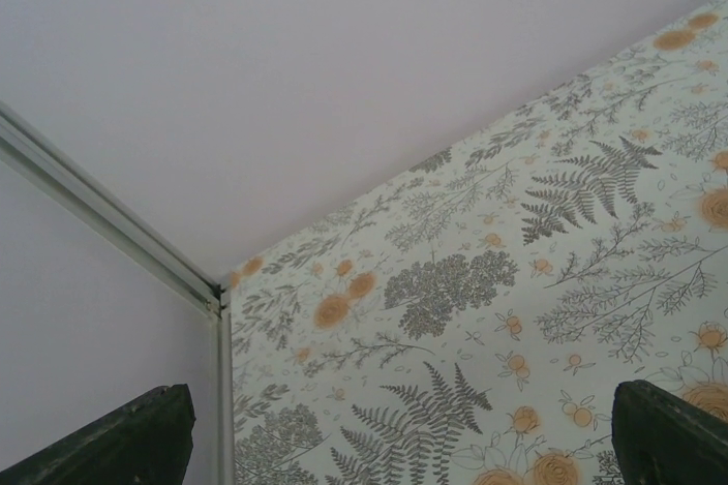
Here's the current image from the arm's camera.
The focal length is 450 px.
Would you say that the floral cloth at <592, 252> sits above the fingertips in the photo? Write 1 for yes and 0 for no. 1
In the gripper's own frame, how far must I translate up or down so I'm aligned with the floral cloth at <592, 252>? 0.094 m down
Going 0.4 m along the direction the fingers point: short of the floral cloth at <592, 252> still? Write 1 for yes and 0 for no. 0
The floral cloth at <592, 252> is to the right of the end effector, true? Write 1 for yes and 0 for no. 1
